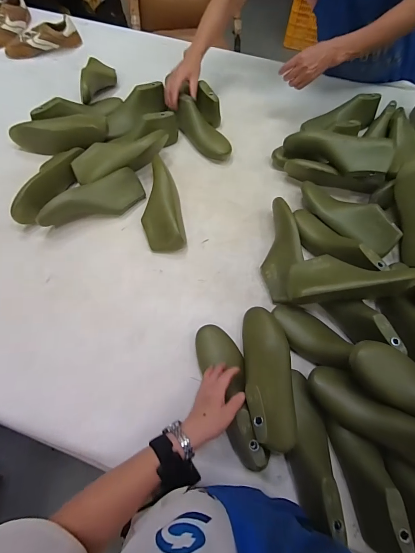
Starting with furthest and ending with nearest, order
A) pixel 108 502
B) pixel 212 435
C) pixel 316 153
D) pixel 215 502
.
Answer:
pixel 316 153 → pixel 212 435 → pixel 108 502 → pixel 215 502

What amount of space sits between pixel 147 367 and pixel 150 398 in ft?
0.200

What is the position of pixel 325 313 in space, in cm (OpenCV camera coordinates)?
(25.7, 8.0, 65.6)

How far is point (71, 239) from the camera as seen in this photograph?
29.30 inches

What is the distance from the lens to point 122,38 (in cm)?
128.0

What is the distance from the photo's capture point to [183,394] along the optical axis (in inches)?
23.14

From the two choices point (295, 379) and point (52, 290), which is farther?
point (52, 290)

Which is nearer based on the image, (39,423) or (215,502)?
(215,502)

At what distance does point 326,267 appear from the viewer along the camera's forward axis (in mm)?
618

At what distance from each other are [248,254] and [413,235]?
37.2 cm

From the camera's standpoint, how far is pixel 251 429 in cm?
47.7

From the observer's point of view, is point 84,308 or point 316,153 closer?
point 84,308

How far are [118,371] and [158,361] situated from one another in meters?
0.080

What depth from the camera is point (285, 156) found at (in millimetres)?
824

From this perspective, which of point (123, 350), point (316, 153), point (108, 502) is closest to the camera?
point (108, 502)

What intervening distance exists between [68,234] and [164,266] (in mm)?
261

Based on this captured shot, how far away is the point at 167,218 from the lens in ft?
2.259

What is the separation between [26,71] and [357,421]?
4.914 ft

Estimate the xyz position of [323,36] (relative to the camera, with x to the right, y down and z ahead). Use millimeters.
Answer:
(347, -718, 896)

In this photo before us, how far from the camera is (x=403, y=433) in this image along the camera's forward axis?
0.469 meters

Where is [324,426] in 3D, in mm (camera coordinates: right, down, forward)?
(218, 279, 559)

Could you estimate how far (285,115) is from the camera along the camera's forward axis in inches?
44.27

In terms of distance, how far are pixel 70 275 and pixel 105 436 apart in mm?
352
